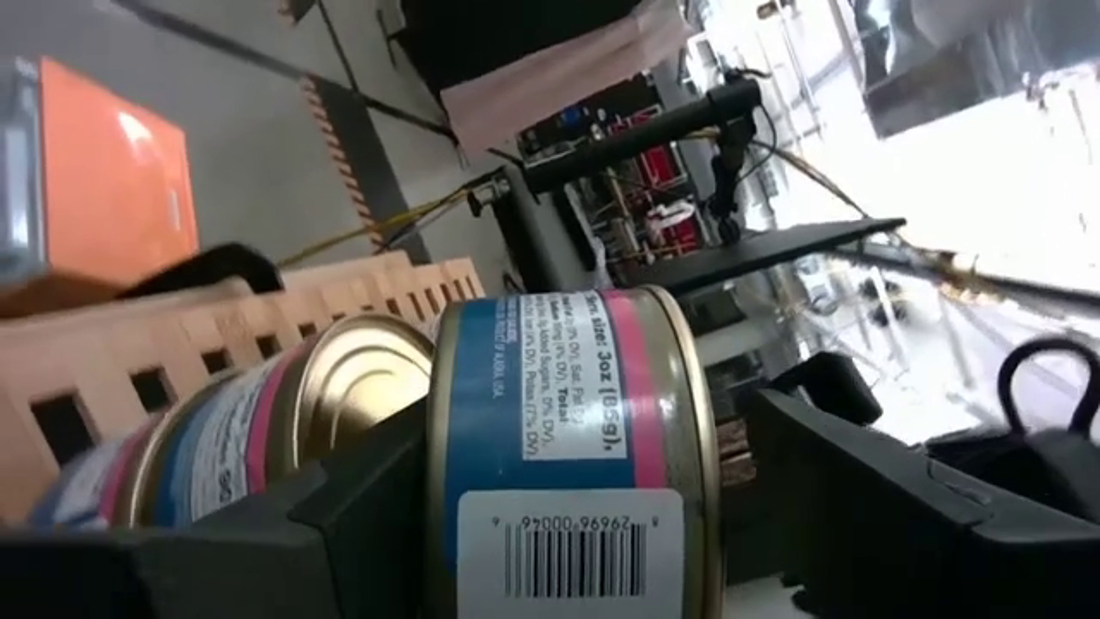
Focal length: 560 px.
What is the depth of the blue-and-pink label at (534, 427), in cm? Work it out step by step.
Real span ≈ 3.2 cm
Endpoints: (449, 434), (663, 418)
Span in pixels = √((663 - 449)² + (434 - 418)²) = 215 px
Distance = focal length × real span / span in pixels = 560 × 3.2 / 215 = 8.3 cm
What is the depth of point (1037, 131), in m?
2.385
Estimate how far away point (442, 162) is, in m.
3.497
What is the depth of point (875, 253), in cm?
354.6
